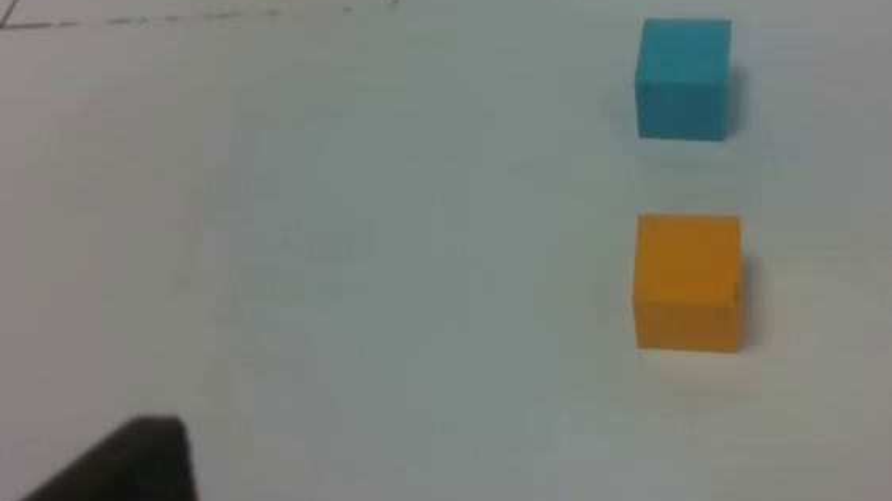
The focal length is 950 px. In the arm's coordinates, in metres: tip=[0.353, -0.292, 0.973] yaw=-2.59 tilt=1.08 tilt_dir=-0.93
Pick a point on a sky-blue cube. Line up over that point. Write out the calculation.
Sky-blue cube: pixel (686, 80)
Where the gripper would land: below the picture
Gap right in the picture ≈ 0.044 m
Gap up in the picture ≈ 0.249 m
Picture right, in the arm's axes = (cos(yaw), sin(yaw)) = (cos(-2.59), sin(-2.59)) = (-0.852, -0.524)
Picture up, in the arm's axes = (-sin(yaw), cos(yaw)) = (0.524, -0.852)
Move = gap right · picture right + gap up · picture up = 0.044 · (-0.852, -0.524) + 0.249 · (0.524, -0.852) = (0.093, -0.235) m
Target = tip + move = (0.353, -0.292) + (0.093, -0.235) = (0.446, -0.527) m
Distance to move = √(0.093² + (-0.235)²) = 0.253 m
Lined up before the move (within 0.02 m)? 0.253 ≥ 0.02, so no
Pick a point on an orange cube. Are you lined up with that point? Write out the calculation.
Orange cube: pixel (689, 283)
Where the gripper would land: below the picture
Gap right in the picture ≈ 0.033 m
Gap up in the picture ≈ 0.150 m
Picture right, in the arm's axes = (cos(yaw), sin(yaw)) = (cos(-2.59), sin(-2.59)) = (-0.852, -0.524)
Picture up, in the arm's axes = (-sin(yaw), cos(yaw)) = (0.524, -0.852)
Move = gap right · picture right + gap up · picture up = 0.033 · (-0.852, -0.524) + 0.150 · (0.524, -0.852) = (0.050, -0.145) m
Target = tip + move = (0.353, -0.292) + (0.050, -0.145) = (0.403, -0.437) m
Distance to move = √(0.050² + (-0.145)²) = 0.153 m
Lined up (within 0.02 m)? 0.153 ≥ 0.02, so no
